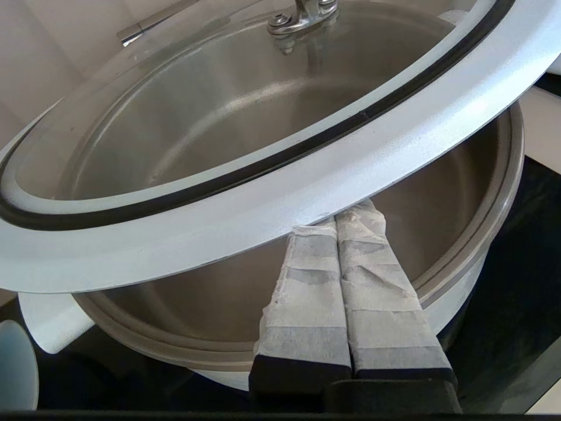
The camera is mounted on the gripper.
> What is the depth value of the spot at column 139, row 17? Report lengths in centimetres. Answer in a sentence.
The camera is separated from the spot at column 139, row 17 by 40.3 cm.
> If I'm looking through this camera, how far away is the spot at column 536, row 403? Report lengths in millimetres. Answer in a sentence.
The camera sees the spot at column 536, row 403 at a depth of 225 mm.
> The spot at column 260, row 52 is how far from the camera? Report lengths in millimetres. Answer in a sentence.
From the viewpoint of this photo, the spot at column 260, row 52 is 376 mm away.
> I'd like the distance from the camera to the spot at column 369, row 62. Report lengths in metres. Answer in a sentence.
The spot at column 369, row 62 has a depth from the camera of 0.348 m.
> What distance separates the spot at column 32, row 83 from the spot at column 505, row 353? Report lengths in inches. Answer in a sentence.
The distance from the spot at column 32, row 83 to the spot at column 505, row 353 is 18.9 in.
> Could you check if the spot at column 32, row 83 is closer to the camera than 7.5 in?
no
